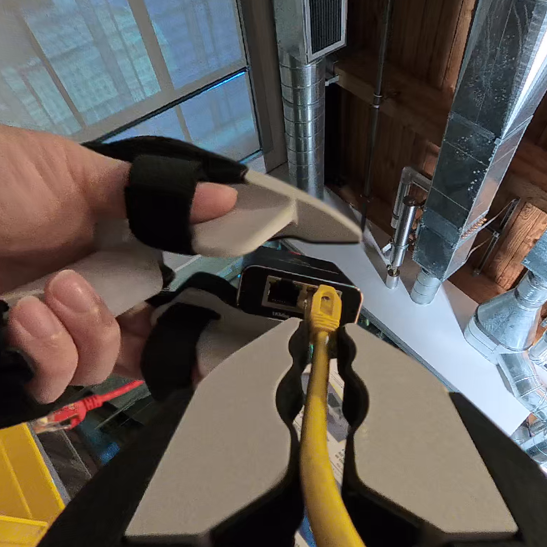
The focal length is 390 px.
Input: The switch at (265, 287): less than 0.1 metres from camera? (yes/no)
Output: no
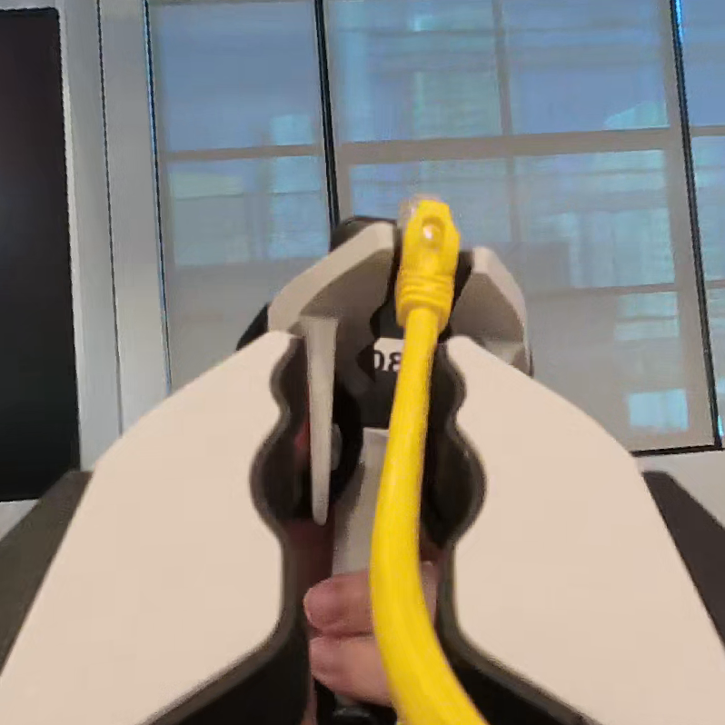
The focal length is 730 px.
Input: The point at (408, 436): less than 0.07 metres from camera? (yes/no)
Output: no
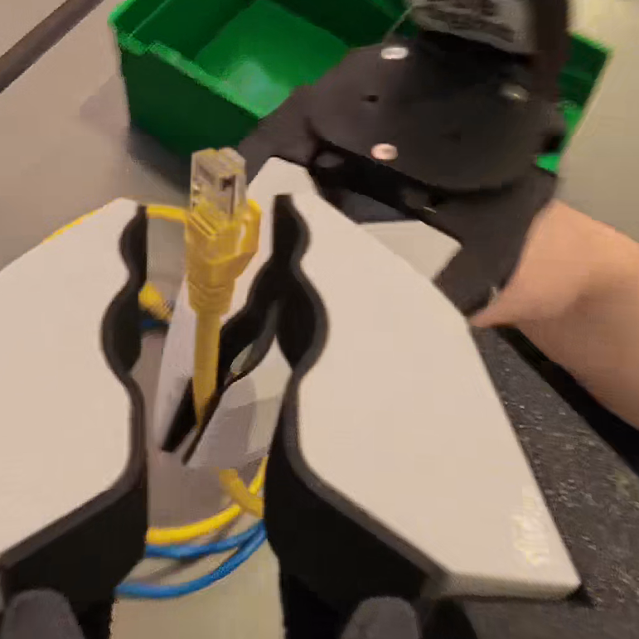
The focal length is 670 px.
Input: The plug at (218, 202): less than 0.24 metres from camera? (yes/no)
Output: yes
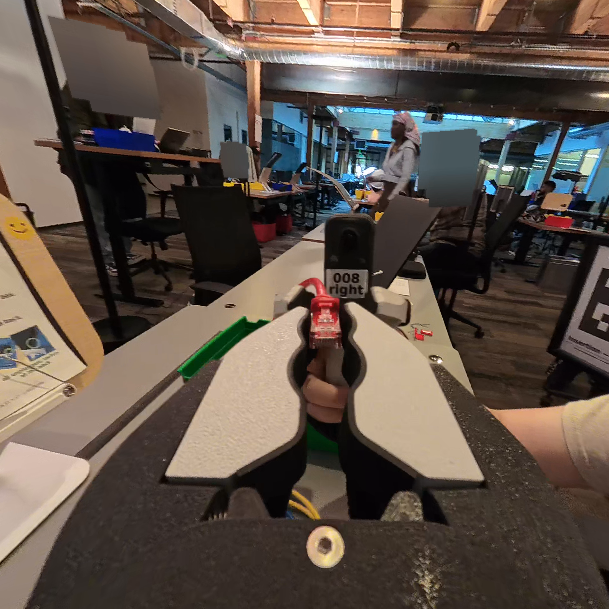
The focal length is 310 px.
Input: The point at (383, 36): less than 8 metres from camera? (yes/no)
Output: yes
